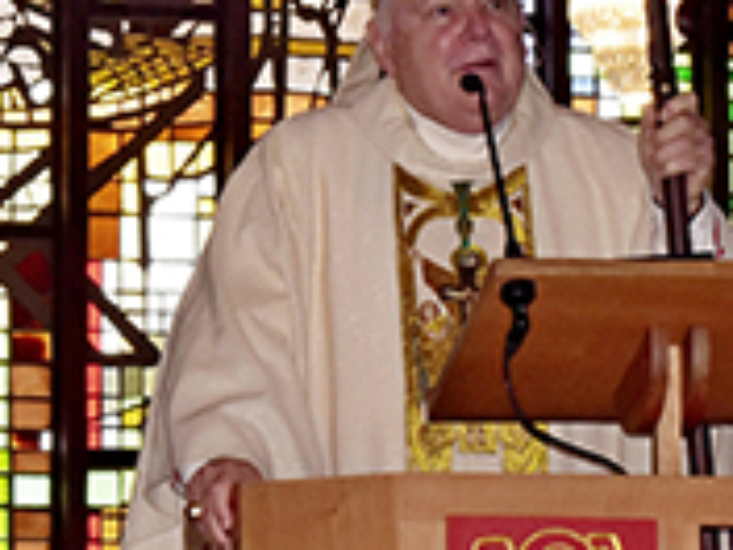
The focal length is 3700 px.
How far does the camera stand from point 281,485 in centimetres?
416

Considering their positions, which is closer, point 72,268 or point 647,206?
point 647,206

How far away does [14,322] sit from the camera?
11.0 m

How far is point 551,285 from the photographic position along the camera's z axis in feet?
13.4

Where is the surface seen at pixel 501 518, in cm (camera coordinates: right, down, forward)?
(15, 27, 408)

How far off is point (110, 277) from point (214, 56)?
2.48ft

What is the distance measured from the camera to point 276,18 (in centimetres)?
1137

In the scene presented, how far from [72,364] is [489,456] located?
18.5ft

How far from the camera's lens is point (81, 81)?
11.1 metres

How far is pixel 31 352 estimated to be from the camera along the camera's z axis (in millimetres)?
11033

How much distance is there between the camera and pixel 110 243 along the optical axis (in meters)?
11.1

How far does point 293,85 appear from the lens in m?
11.3

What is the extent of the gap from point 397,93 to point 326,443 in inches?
21.9

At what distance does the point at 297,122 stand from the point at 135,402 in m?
5.68

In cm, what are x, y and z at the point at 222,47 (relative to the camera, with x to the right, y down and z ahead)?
(-44, -69, 1124)

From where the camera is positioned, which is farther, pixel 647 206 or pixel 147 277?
pixel 147 277

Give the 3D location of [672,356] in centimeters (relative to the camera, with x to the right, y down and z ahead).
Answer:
(35, 9, 419)

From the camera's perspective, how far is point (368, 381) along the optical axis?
5325 millimetres

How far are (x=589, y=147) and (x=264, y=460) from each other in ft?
2.51

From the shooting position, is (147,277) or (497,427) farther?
(147,277)

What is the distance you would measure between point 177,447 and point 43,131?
619 cm
